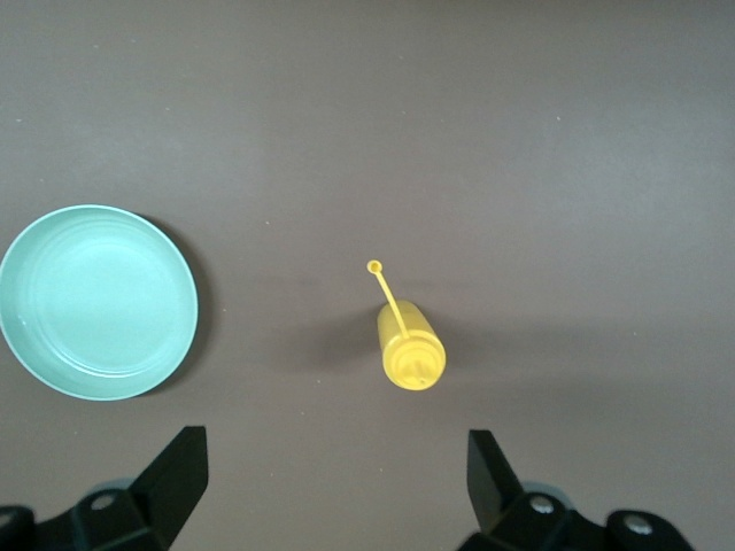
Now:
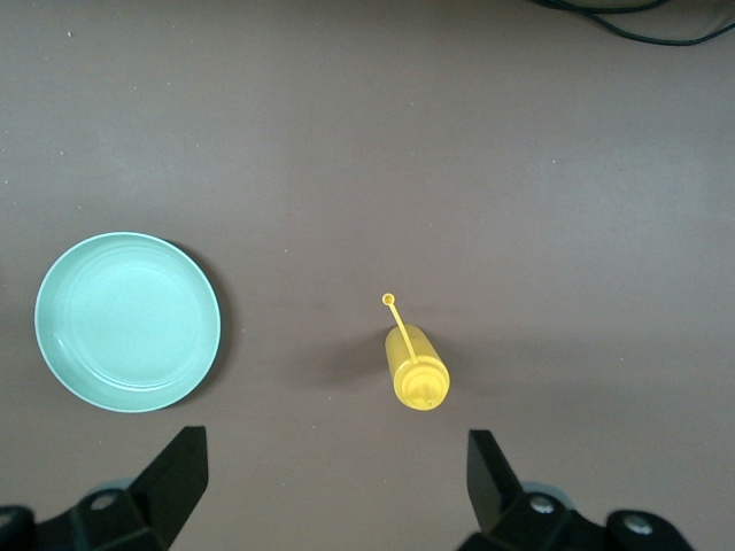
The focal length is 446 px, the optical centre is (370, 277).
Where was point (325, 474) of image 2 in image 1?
[316, 463]
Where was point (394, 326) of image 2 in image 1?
[385, 301]
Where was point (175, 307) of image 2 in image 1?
[149, 286]
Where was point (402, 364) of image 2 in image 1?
[392, 339]
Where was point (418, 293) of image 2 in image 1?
[412, 266]
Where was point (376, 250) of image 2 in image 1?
[365, 220]
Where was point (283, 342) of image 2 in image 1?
[266, 322]
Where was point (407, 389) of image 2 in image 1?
[397, 367]
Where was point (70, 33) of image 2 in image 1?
out of view
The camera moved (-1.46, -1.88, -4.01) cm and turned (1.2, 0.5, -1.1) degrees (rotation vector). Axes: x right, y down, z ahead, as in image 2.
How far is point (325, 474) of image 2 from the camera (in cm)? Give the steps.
In image 1: (316, 463)
Lens distortion: small
Corrected for the turn = (316, 463) rotated by (-1.2, -0.5, 1.1) degrees = (308, 473)
Parallax in x = 308 - 325 = -17 px
Pixels from centre = 308 - 370 = -62 px
Depth = (focal length * move right - pixels from centre * move ahead) / parallax = (446 * (-1.46) - (-62) * (-4.01)) / (-17) = (-651.16 - 248.62) / (-17) = -899.78 / (-17) = 52.9 cm
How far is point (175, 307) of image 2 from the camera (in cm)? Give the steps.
In image 1: (149, 286)
Lens distortion: small
Corrected for the turn = (149, 286) rotated by (-1.2, -0.5, 1.1) degrees = (144, 291)
Parallax in x = 144 - 175 = -31 px
Pixels from centre = 144 - 370 = -226 px
Depth = (focal length * move right - pixels from centre * move ahead) / parallax = (446 * (-1.46) - (-226) * (-4.01)) / (-31) = (-651.16 - 906.26) / (-31) = -1557.42 / (-31) = 50.2 cm
